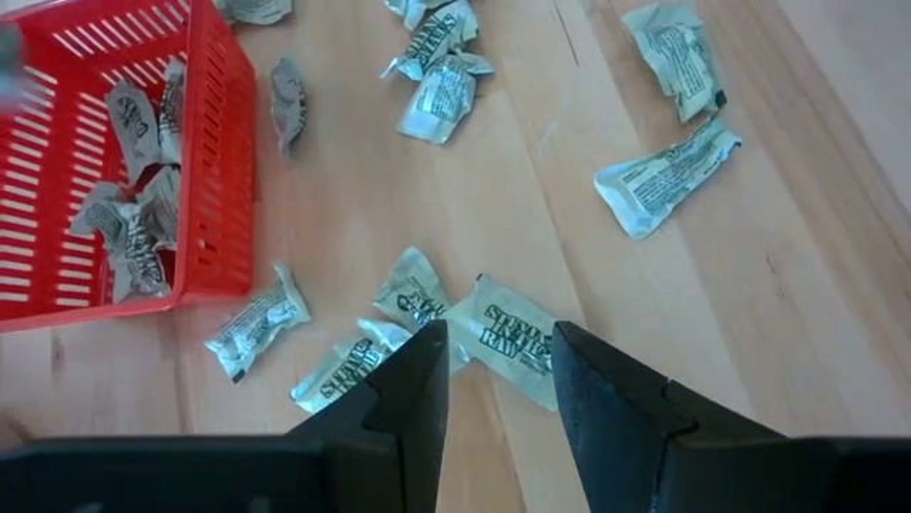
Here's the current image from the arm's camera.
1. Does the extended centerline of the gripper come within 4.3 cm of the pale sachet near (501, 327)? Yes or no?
Yes.
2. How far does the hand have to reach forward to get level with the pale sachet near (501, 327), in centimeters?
6 cm.
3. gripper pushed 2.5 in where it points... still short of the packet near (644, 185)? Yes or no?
Yes.
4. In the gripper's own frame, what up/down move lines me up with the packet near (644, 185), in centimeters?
2 cm up.
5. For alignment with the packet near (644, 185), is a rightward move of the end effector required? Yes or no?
Yes.
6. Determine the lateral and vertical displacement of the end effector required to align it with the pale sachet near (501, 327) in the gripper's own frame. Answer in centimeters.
1 cm right, then 3 cm down.
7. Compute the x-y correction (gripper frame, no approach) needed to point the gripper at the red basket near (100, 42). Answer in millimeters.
187 mm left, then 80 mm up.
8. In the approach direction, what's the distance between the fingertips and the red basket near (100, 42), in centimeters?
15 cm.
